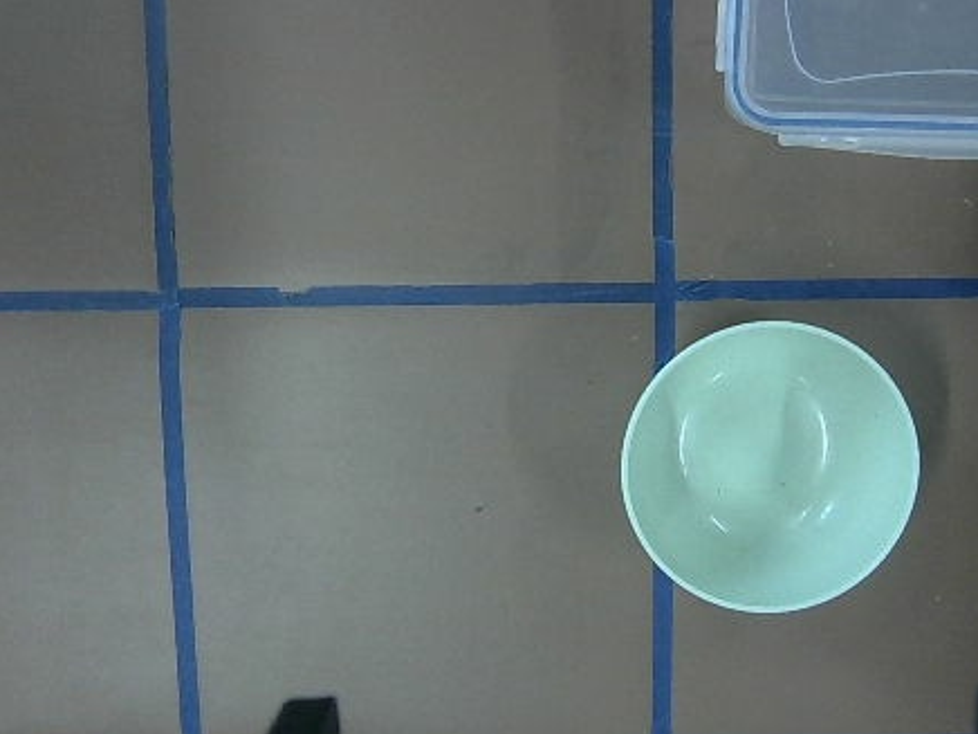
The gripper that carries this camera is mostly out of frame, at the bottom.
the green bowl at pixel (772, 445) less than 32 inches from the end effector fingertips yes
